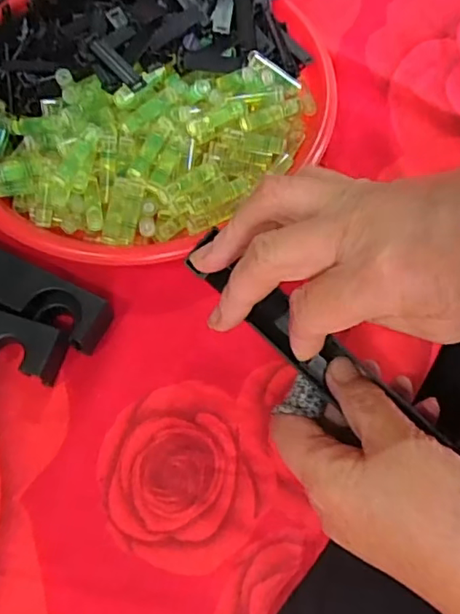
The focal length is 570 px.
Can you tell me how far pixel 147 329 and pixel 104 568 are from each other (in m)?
0.132

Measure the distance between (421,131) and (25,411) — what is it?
31.6 centimetres

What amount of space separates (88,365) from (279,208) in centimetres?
15.8

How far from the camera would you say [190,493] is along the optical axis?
0.303m

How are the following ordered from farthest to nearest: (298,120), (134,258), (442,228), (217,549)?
1. (298,120)
2. (134,258)
3. (217,549)
4. (442,228)

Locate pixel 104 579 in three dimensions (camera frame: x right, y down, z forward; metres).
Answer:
(-0.065, 0.141, 0.290)

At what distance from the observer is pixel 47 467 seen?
309mm

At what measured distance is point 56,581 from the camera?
11.44 inches

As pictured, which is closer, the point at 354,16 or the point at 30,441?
the point at 30,441

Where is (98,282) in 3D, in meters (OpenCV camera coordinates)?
(-0.081, -0.015, 0.348)

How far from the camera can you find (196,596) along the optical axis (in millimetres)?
284

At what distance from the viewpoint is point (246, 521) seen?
0.976 ft

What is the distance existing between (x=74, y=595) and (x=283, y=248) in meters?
0.208

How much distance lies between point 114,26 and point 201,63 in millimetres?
56

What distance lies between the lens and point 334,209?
0.766 feet

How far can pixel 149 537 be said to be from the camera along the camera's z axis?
29.6cm

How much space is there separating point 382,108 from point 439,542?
0.972ft

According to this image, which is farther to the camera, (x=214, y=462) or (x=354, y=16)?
(x=354, y=16)

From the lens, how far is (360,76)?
0.408 metres

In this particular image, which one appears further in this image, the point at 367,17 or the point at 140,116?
the point at 367,17

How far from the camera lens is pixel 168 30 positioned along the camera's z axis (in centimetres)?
34.3

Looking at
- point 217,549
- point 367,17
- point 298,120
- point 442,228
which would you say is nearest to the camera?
point 442,228

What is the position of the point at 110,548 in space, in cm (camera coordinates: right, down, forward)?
(-6.2, 12.7, 29.5)
